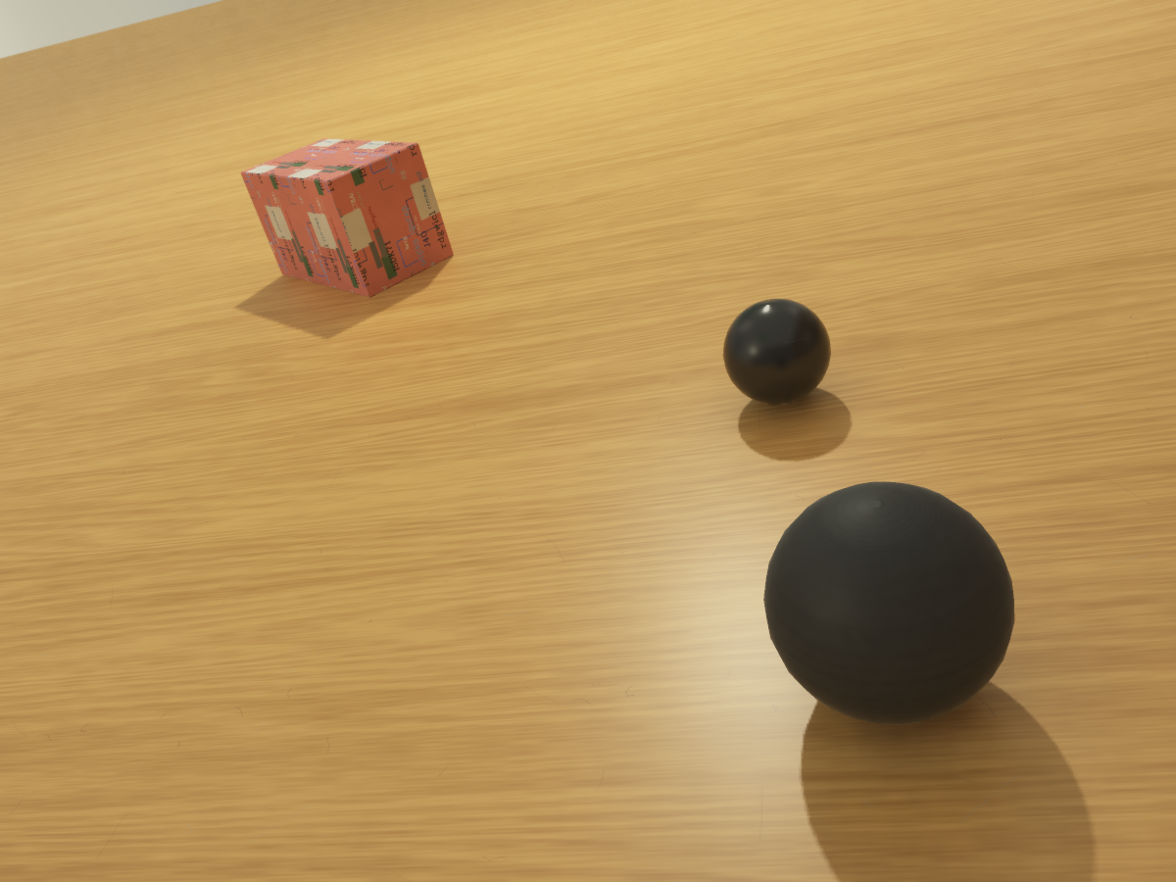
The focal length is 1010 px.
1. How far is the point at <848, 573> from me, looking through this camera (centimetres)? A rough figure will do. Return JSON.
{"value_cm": 22}
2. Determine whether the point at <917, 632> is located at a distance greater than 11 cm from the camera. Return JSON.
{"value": true}
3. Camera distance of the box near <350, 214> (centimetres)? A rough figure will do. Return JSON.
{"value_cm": 58}
